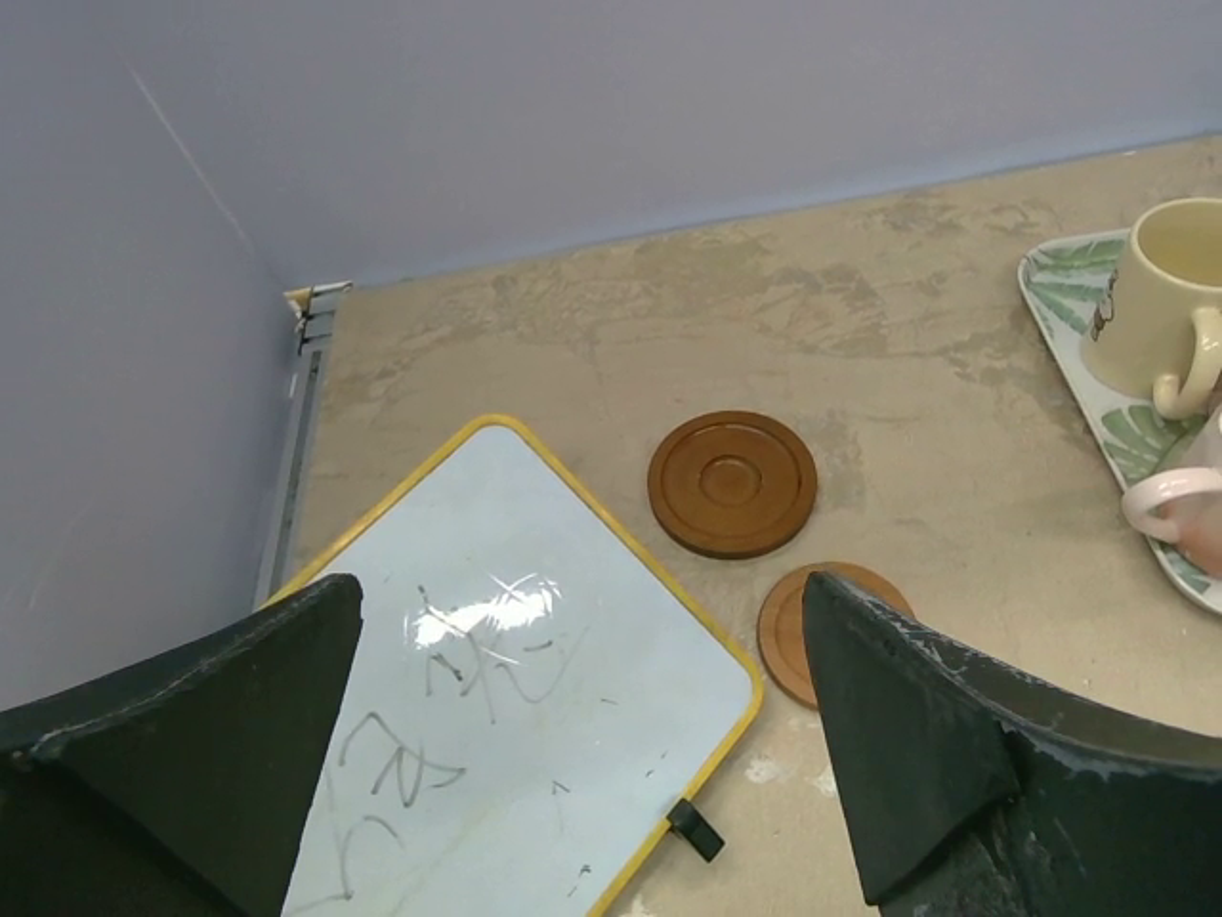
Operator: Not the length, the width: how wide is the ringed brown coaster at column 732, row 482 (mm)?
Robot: 110 mm
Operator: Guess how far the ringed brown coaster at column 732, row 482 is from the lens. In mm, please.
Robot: It's 489 mm away.
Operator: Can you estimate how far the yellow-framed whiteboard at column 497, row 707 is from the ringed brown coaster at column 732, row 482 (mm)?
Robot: Around 217 mm, point to point.
